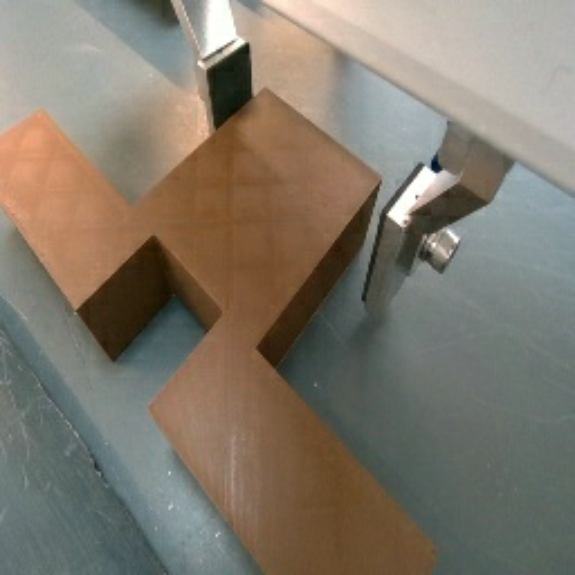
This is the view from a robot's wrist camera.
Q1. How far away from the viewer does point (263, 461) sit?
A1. 3.6 in.

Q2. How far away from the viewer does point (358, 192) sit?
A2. 5.0 in.

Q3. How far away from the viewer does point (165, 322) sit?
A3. 5.5 in.

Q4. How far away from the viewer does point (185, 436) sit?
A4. 3.7 in.

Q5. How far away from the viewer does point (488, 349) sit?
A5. 5.5 in.

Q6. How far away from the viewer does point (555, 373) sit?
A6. 5.3 in.

